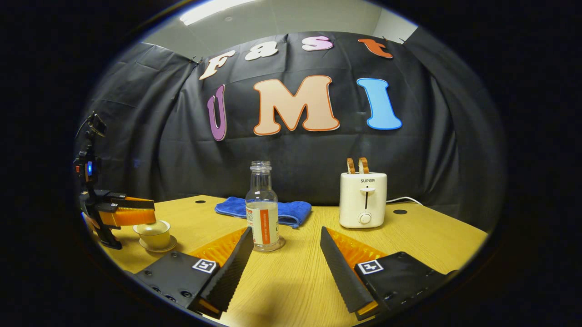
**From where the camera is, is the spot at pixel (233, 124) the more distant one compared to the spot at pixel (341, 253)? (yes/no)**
Yes.

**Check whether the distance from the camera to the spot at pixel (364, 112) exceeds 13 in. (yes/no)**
Yes.

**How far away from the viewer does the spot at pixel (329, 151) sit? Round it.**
Roughly 22 in.

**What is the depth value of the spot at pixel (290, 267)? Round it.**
Roughly 8 in.

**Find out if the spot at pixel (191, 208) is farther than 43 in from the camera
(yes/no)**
No.

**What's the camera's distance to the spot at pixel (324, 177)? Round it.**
Roughly 22 in.

